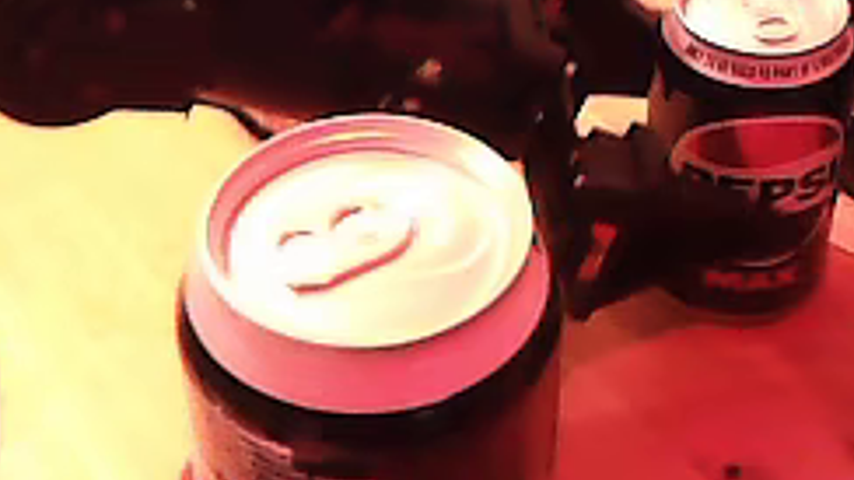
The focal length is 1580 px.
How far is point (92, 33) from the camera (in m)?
0.433
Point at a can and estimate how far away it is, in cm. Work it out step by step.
Pixel: (372, 310)
Edges: (197, 460), (551, 460)
Span in the image = 551 - 197 = 354 px
Real span ≈ 5.8 cm
Depth = focal length * real span / span in the image = 1580 * 5.8 / 354 = 25.9 cm
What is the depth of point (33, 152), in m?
0.622
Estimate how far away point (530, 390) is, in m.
0.250
